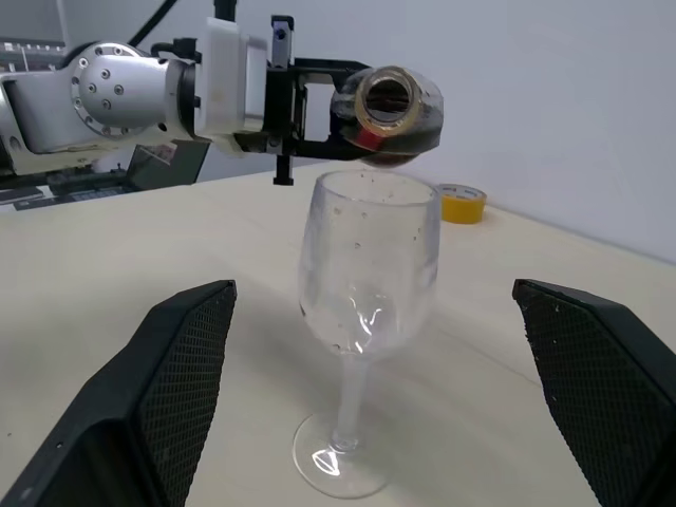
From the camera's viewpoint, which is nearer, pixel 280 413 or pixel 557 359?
pixel 557 359

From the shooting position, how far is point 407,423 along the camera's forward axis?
293mm

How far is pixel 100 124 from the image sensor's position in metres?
0.249

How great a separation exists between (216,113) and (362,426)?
0.722ft

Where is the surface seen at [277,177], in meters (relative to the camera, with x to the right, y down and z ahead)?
(-0.036, -0.049, 0.272)

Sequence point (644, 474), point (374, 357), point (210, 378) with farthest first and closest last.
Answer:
point (374, 357) → point (210, 378) → point (644, 474)

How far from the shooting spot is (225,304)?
0.312ft

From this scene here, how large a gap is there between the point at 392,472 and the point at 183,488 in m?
0.219

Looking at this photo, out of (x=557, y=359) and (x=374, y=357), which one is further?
(x=374, y=357)

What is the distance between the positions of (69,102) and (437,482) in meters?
0.321

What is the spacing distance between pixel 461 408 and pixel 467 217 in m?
0.386

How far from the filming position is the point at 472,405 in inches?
12.30

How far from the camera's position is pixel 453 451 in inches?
10.77

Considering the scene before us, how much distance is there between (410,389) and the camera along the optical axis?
322 mm

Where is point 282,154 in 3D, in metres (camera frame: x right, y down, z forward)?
(-0.030, -0.060, 0.253)

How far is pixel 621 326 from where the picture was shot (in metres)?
0.071

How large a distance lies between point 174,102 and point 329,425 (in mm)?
229

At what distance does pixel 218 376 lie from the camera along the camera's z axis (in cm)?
8.9

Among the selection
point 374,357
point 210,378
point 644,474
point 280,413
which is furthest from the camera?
point 280,413

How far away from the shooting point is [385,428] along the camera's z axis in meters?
0.287

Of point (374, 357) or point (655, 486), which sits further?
point (374, 357)

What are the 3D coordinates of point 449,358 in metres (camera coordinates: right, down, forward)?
(0.101, 0.090, 0.359)
